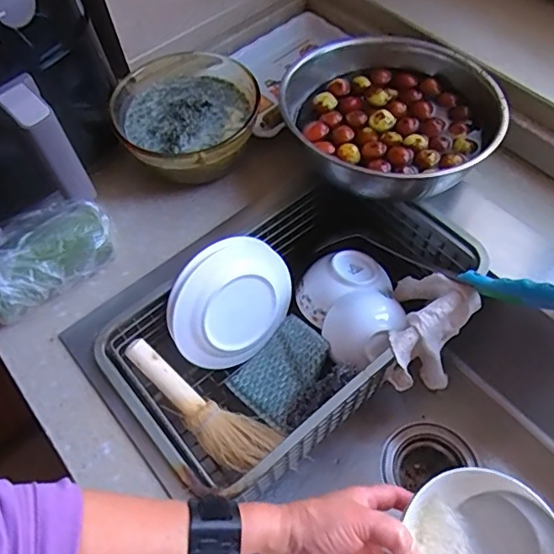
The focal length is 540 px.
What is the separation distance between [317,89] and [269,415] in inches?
15.45

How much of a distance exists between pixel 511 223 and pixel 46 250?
1.610 ft

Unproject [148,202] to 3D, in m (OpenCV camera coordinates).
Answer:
(-0.152, -0.088, 0.637)

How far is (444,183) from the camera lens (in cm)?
56.4

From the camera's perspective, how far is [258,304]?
1.971 ft

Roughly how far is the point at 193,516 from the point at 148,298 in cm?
24.5

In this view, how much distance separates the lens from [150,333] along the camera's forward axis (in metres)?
0.595

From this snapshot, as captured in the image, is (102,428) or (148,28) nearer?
(102,428)

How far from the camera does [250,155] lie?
2.137ft

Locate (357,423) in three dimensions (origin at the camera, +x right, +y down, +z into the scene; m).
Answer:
(0.100, 0.182, 0.671)

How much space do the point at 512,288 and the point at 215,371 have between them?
0.340 metres

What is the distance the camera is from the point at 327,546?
0.376 meters

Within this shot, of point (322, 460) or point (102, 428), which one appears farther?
point (322, 460)

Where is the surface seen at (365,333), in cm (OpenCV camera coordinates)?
(9.4, 6.0, 57.1)

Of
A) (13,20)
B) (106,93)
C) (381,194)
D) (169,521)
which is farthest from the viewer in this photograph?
(106,93)

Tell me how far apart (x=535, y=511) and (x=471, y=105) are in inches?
17.10

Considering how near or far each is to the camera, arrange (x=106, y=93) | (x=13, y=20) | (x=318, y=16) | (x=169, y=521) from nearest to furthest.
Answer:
1. (x=169, y=521)
2. (x=13, y=20)
3. (x=106, y=93)
4. (x=318, y=16)

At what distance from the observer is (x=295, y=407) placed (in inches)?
23.12

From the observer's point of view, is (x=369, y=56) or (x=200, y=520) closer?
(x=200, y=520)

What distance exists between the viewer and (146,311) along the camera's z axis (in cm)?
56.4

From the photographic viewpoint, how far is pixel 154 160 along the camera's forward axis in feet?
1.877

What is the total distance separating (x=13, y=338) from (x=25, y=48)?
0.934 ft

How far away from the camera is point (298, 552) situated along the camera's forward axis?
14.85 inches
